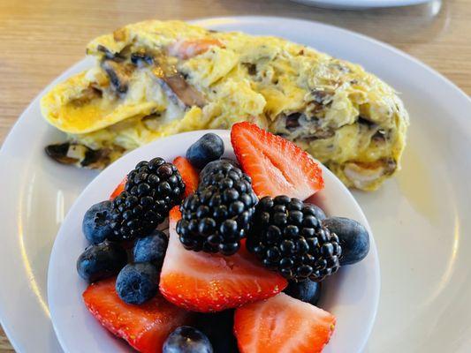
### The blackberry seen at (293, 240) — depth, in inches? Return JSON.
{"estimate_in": 9.3}

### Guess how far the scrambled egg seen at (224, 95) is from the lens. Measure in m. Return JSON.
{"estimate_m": 0.328}

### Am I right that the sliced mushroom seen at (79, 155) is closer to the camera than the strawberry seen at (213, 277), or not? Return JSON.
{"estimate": false}

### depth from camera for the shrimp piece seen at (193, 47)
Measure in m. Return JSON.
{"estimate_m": 0.344}

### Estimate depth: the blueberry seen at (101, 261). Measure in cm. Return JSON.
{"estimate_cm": 25.2}

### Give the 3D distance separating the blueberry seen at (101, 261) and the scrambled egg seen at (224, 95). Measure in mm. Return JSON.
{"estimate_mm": 111}

